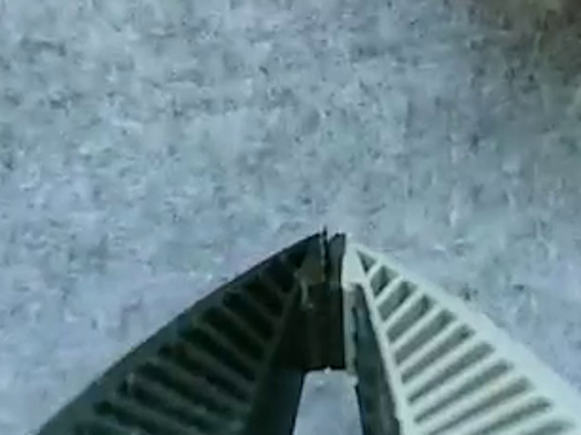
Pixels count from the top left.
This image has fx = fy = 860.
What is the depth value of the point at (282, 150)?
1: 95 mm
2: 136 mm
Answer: 2: 136 mm
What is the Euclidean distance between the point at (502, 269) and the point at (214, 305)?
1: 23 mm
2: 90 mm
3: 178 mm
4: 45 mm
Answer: 4: 45 mm
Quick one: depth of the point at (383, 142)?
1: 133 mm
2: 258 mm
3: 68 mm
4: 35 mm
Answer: 1: 133 mm
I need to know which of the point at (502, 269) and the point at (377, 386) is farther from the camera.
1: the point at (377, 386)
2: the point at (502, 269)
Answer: 2: the point at (502, 269)
